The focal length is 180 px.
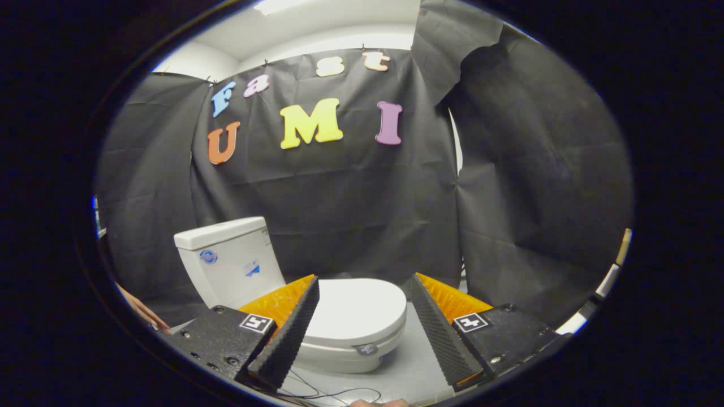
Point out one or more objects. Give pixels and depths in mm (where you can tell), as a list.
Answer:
- small dark round badge (366, 349)
- boxy white ceramic-looking tank (229, 263): 389 mm
- pale grey matte floor (413, 361)
- small white glossy toilet (339, 350)

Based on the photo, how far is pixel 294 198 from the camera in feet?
3.451

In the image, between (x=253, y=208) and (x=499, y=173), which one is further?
(x=253, y=208)

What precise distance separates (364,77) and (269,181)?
3.221ft

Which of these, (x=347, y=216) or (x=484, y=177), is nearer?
(x=484, y=177)

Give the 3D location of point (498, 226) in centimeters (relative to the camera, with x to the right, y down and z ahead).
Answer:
(50.7, 9.0, 56.5)

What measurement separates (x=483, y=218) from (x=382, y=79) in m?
1.106

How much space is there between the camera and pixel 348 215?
109.3 cm

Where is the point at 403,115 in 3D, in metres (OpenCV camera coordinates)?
(0.216, -0.627, 0.958)

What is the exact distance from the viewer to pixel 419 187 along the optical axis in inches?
40.15

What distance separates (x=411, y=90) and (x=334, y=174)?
0.798 meters

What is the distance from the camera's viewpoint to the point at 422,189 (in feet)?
3.329

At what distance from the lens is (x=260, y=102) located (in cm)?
88.7

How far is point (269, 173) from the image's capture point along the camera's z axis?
1.007 meters

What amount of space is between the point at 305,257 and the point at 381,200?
0.665m

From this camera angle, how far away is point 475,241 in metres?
0.694

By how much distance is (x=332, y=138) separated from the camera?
0.973m

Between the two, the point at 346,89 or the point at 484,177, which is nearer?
the point at 484,177
